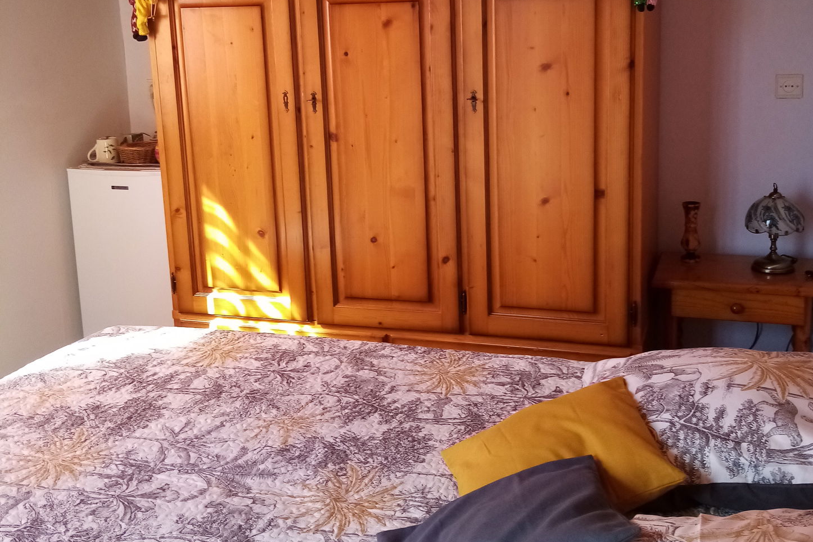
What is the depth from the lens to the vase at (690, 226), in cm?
304.4
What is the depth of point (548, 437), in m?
1.565
